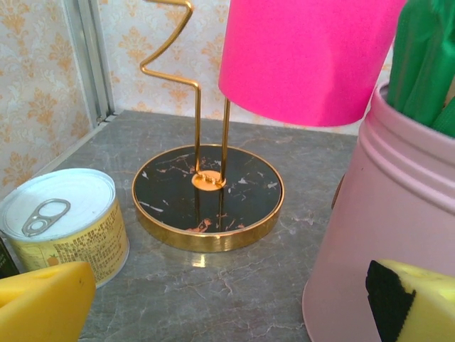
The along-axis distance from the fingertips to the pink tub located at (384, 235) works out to 1 in.
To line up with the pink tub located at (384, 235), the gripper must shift right.
